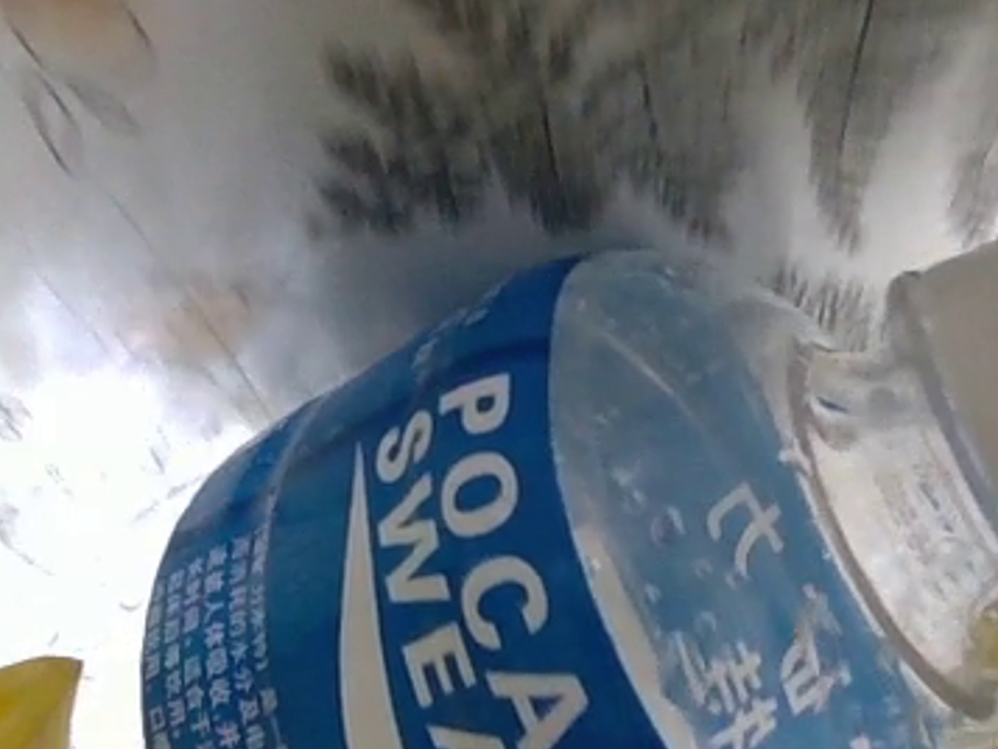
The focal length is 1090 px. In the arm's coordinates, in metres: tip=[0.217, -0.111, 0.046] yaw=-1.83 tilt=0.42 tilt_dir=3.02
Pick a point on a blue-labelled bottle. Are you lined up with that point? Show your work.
Blue-labelled bottle: pixel (532, 646)
Where the gripper would land: (505, 352)
Offset right in the image ≈ 0.000 m
Offset up in the image ≈ 0.031 m (measured in the arm's xy plane; from this camera angle, the point appears below the landing spot)
Image right, in the arm's axes = (cos(yaw), sin(yaw)) = (cos(-1.83), sin(-1.83)) = (-0.256, -0.967)
Image up, in the arm's axes = (-sin(yaw), cos(yaw)) = (0.967, -0.256)
Move = offset right · image right + offset up · image up = 0.000 · (-0.256, -0.967) + 0.031 · (0.967, -0.256) = (0.030, -0.008) m
Goal = tip + move = (0.217, -0.111) + (0.030, -0.008) = (0.247, -0.119) m
Length of the move = √(0.030² + (-0.008)²) = 0.031 m
Lined up (within 0.02 m)? 0.031 ≥ 0.02, so no
